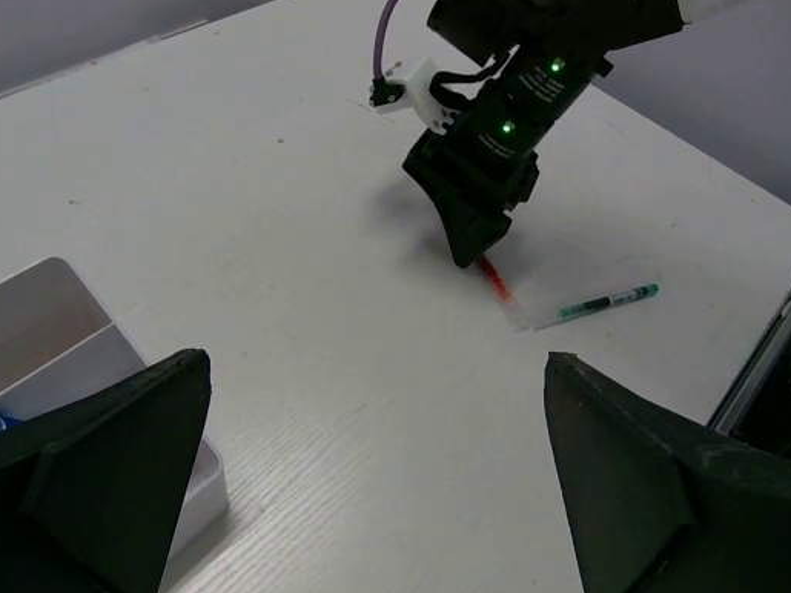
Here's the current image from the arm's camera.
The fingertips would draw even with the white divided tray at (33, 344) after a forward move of 127 millimetres.
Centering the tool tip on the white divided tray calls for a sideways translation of 219 millimetres to the left.
